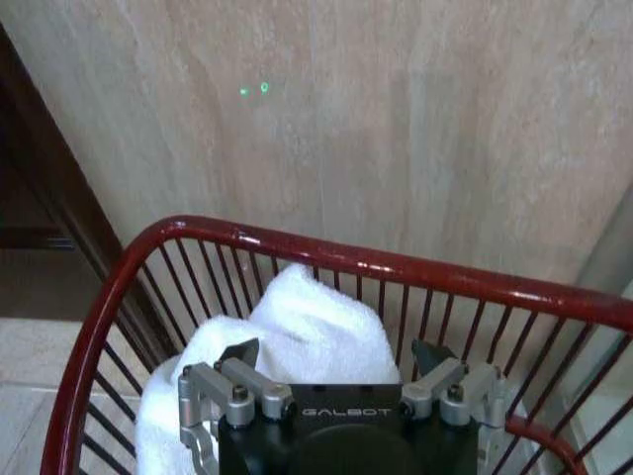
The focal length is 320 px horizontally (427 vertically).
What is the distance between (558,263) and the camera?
1.069 feet

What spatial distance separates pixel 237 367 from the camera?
14.6cm

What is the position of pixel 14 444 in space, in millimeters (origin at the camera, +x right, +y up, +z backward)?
(-582, -283, -603)

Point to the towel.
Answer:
(296, 336)

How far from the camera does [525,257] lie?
329 mm

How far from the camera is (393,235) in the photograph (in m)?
0.34

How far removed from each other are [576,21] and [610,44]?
31mm

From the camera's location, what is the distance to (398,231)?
0.33 metres

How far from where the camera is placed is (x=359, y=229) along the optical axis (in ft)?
1.11

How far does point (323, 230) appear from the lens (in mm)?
346

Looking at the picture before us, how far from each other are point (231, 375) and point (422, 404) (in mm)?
82

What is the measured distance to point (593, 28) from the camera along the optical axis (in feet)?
0.70

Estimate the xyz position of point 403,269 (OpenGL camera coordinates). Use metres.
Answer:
(0.058, -0.013, -0.225)
